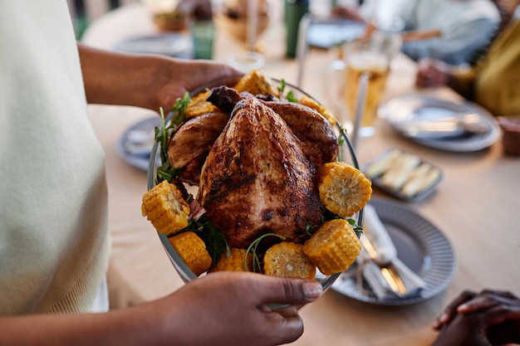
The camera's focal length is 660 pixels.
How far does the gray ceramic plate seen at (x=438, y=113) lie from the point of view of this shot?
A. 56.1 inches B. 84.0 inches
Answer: A. 56.1 inches
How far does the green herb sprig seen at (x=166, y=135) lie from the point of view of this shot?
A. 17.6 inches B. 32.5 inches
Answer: B. 32.5 inches
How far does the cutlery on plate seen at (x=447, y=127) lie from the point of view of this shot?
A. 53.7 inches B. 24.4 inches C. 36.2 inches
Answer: A. 53.7 inches
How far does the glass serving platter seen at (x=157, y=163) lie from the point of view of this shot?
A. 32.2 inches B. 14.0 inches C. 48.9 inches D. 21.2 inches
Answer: A. 32.2 inches
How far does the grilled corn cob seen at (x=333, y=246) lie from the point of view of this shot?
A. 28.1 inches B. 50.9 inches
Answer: A. 28.1 inches
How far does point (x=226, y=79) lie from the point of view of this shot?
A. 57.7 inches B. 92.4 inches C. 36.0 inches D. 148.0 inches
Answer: C. 36.0 inches
